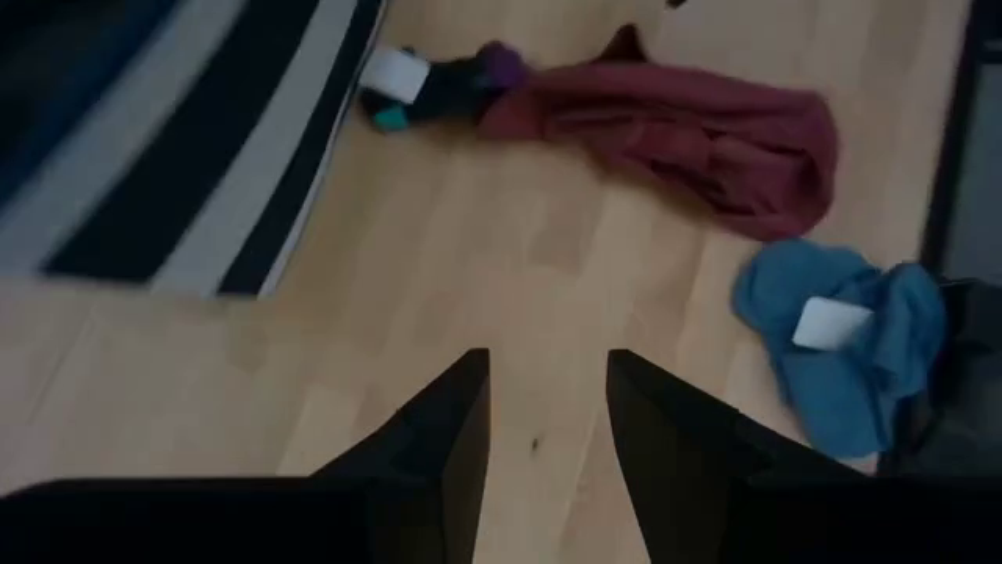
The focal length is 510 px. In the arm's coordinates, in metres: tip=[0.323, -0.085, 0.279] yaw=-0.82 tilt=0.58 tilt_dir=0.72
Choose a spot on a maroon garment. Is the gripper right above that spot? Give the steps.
Maroon garment: at (722, 135)
Going straight down, the gripper lands at: (513, 399)
Offset right in the picture ~ 0.152 m
Offset up in the picture ~ 0.188 m
Picture right, in the arm's axes = (cos(yaw), sin(yaw)) = (cos(-0.82), sin(-0.82)) = (0.682, -0.731)
Picture up, in the arm's axes = (-sin(yaw), cos(yaw)) = (0.731, 0.682)
Move = offset right * picture right + offset up * picture up = 0.152 * (0.682, -0.731) + 0.188 * (0.731, 0.682) = (0.241, 0.017) m
New position = tip + move = (0.323, -0.085) + (0.241, 0.017) = (0.564, -0.068) m
Length of the move = sqrt(0.241**2 + 0.017**2) = 0.242 m
Lined up (within 0.02 m)? 0.242 >= 0.02, so no
